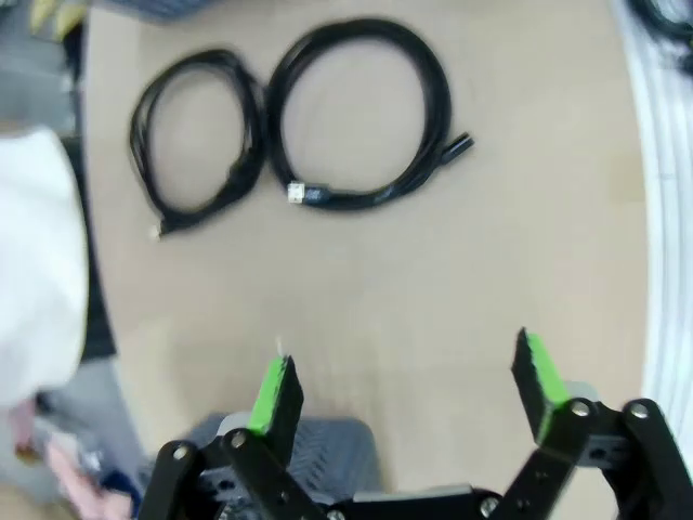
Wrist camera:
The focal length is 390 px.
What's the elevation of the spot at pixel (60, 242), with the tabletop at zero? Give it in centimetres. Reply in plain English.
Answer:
Measured up from the tabletop, the spot at pixel (60, 242) is at 3.8 cm.
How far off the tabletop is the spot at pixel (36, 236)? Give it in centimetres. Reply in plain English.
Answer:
Relative to the tabletop, the height of the spot at pixel (36, 236) is 7.1 cm.
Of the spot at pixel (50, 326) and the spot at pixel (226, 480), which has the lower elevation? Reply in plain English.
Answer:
Of the spot at pixel (50, 326) and the spot at pixel (226, 480), the spot at pixel (50, 326) is lower.
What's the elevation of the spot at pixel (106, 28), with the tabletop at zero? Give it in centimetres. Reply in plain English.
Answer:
Relative to the tabletop, the height of the spot at pixel (106, 28) is 0.0 cm.
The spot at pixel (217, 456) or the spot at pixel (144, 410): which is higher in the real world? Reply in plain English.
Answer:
Of the spot at pixel (217, 456) and the spot at pixel (144, 410), the spot at pixel (217, 456) is higher.
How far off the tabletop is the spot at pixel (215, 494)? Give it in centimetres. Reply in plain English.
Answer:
Relative to the tabletop, the height of the spot at pixel (215, 494) is 26.4 cm.
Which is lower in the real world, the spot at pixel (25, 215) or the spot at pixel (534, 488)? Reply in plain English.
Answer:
Of the spot at pixel (25, 215) and the spot at pixel (534, 488), the spot at pixel (25, 215) is lower.
